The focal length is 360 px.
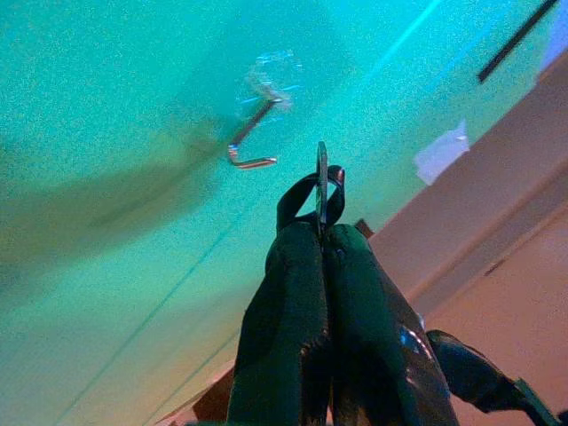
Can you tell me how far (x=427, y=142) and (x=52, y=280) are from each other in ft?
0.794

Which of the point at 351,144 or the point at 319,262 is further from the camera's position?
the point at 351,144

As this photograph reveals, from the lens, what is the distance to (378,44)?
12.9cm

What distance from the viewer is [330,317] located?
0.218 feet

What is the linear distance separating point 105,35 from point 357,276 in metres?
0.068

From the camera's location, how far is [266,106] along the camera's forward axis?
4.45 inches

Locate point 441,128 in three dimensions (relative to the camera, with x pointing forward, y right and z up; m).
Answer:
(0.259, 0.111, 0.060)

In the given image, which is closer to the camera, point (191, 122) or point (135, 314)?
point (191, 122)

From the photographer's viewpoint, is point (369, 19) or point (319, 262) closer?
point (319, 262)

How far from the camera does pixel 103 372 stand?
0.191 m

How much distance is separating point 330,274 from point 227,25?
62 millimetres

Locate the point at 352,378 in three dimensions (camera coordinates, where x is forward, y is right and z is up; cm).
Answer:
(6.1, 1.1, -2.8)

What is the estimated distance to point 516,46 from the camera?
22.6cm

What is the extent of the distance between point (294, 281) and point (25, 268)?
3.24 inches

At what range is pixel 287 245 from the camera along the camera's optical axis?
81 mm

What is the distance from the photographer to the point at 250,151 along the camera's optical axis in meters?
0.125

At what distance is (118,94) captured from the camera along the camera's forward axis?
81mm
